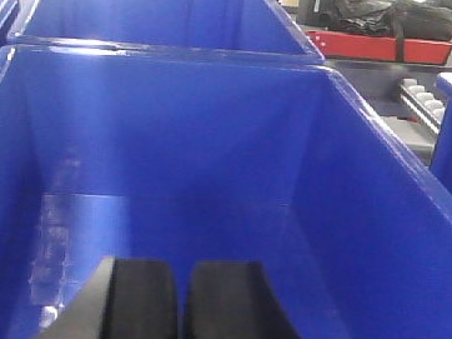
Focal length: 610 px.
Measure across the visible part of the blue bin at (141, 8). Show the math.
Real span ≈ 34.2 cm
Opposite edges: (31, 0), (289, 19)
Span in the image = √((289 − 31)² + (19 − 0)²) = 259 px
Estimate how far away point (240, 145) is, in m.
0.69
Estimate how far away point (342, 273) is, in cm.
55.6
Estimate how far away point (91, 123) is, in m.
0.66
